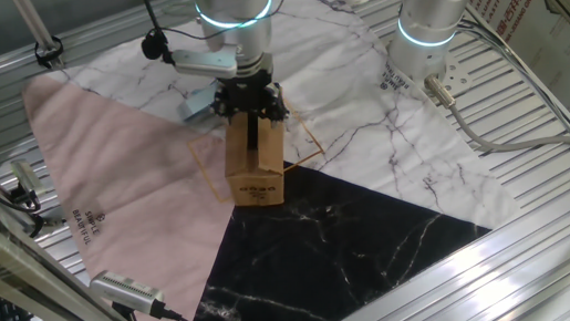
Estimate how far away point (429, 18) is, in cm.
101.8
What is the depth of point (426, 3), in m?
0.995
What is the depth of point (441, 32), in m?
1.052
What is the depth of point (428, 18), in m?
1.019
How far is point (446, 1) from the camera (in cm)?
97.4
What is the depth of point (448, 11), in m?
1.000
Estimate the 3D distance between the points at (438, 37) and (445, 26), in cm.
3.2
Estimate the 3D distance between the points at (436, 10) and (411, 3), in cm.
5.8
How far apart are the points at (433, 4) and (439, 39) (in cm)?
10.1
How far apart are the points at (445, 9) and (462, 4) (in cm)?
3.8
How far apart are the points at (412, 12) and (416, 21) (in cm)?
2.0
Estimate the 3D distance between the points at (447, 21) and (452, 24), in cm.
2.3
